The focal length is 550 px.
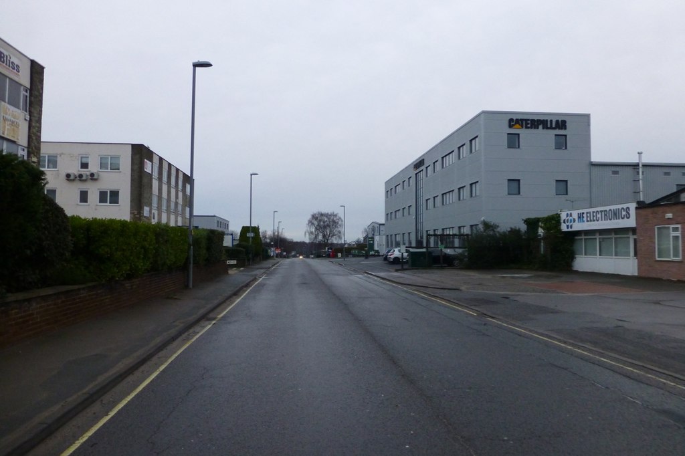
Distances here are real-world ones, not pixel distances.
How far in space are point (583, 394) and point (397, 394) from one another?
2233mm

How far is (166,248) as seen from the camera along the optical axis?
1761 centimetres

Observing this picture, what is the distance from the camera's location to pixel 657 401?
20.9 feet

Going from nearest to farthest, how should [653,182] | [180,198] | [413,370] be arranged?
[413,370] < [653,182] < [180,198]

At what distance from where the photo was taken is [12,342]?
8586 mm

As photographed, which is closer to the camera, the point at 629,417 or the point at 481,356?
the point at 629,417

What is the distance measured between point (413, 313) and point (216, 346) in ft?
20.4

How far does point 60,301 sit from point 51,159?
43380 millimetres

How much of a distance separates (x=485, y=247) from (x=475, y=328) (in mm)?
26205

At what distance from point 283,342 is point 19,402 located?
15.7 feet

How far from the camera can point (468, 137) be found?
47.6 m

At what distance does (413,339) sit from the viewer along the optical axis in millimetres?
10344

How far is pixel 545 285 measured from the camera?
23.4 m

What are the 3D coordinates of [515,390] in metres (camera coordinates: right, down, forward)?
(2.11, 1.98, 6.74)

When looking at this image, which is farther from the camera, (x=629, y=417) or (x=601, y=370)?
(x=601, y=370)

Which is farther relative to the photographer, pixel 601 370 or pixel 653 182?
pixel 653 182

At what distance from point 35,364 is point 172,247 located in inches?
439

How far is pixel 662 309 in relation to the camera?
1513 cm

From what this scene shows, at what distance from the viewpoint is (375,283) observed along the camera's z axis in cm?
2788

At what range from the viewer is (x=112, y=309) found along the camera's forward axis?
1309cm

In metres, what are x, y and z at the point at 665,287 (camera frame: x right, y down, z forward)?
(12.57, 2.33, 21.42)

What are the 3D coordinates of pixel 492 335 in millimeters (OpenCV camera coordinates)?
(2991, 2151, 10977)

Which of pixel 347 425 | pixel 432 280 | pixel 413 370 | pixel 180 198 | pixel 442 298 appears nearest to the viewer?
pixel 347 425
